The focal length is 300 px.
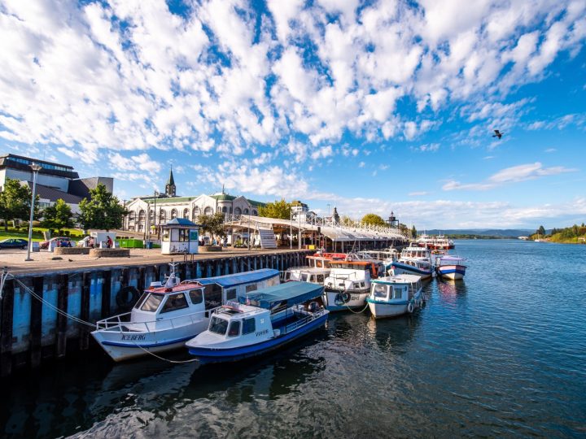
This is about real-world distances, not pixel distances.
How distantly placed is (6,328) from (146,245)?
3503 centimetres

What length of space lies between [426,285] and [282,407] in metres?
35.5

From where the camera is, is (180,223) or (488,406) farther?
(180,223)

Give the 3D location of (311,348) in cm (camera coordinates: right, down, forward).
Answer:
(115, 810, 1906)

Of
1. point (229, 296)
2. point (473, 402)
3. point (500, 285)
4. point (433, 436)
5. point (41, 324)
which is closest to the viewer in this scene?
point (433, 436)

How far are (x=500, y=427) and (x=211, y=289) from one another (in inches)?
646

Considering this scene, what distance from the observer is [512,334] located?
21.4m

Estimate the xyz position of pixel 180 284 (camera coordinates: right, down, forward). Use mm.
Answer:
(-7226, 4148, 19453)

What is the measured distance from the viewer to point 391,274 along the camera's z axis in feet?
126

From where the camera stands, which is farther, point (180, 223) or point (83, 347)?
point (180, 223)

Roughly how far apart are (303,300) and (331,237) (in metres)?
38.6

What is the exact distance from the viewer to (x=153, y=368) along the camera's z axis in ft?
51.4

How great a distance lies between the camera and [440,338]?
20.9 m

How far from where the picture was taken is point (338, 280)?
29.3m

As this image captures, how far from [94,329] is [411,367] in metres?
17.9

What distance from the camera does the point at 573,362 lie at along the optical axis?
55.6 ft

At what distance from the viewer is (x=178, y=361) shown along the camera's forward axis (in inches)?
647

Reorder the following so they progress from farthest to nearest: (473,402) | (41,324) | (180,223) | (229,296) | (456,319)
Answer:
(180,223)
(456,319)
(229,296)
(41,324)
(473,402)

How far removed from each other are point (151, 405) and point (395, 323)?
18.4 m

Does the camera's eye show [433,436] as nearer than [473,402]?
Yes

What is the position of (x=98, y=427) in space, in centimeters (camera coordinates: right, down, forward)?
(-709, 756, 1104)

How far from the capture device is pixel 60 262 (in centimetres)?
2475

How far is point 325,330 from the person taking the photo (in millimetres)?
22594
